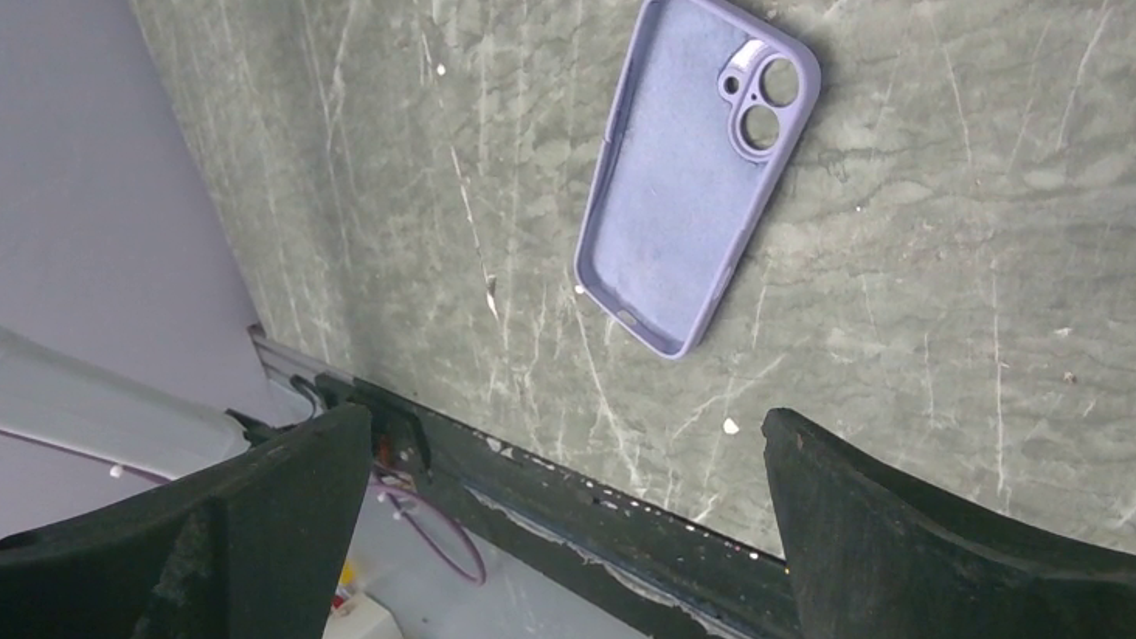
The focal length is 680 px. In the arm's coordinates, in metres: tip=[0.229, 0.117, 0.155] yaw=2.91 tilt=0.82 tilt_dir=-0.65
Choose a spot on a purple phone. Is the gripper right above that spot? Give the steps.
Purple phone: pixel (717, 87)
Where the gripper would land: (865, 224)
Gap right in the picture ≈ -0.063 m
Gap up in the picture ≈ 0.037 m
Picture right, in the arm's axes = (cos(yaw), sin(yaw)) = (cos(2.91), sin(2.91)) = (-0.973, 0.230)
Picture up, in the arm's axes = (-sin(yaw), cos(yaw)) = (-0.230, -0.973)
Move = gap right × picture right + gap up × picture up = -0.063 × (-0.973, 0.230) + 0.037 × (-0.230, -0.973) = (0.053, -0.050) m
Goal = tip + move = (0.229, 0.117) + (0.053, -0.050) = (0.282, 0.067) m
Distance to move = √(0.053² + (-0.050)²) = 0.073 m
Lined up (within 0.02 m)? 0.073 ≥ 0.02, so no
